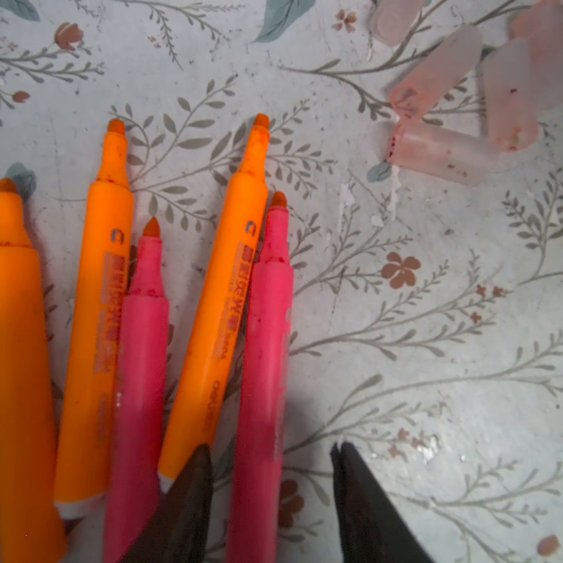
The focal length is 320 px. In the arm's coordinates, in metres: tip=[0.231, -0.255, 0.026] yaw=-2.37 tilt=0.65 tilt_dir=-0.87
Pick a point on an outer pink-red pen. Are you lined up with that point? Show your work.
Outer pink-red pen: at (262, 366)
Where the gripper would land if lowered vertically: (272, 459)
Gap right in the image ≈ -0.003 m
Gap up in the image ≈ 0.025 m
Image right, in the arm's axes = (cos(yaw), sin(yaw)) = (cos(-2.37), sin(-2.37)) = (-0.717, -0.697)
Image up, in the arm's axes = (-sin(yaw), cos(yaw)) = (0.697, -0.717)
Move = gap right × image right + gap up × image up = -0.003 × (-0.717, -0.697) + 0.025 × (0.697, -0.717) = (0.020, -0.016) m
New position = tip + move = (0.231, -0.255) + (0.020, -0.016) = (0.251, -0.271) m
Length of the move = √(0.020² + (-0.016)²) = 0.026 m
Lined up (within 0.02 m)? 0.026 ≥ 0.02, so no
